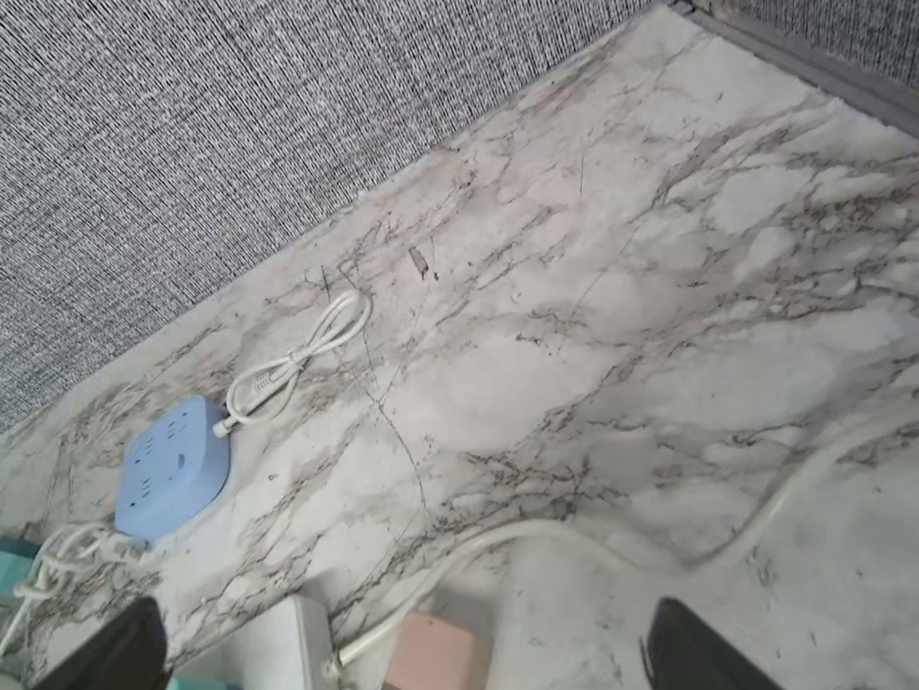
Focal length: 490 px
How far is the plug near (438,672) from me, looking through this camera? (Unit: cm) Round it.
about 23 cm
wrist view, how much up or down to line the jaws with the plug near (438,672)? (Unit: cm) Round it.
down by 14 cm
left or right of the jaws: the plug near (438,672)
right
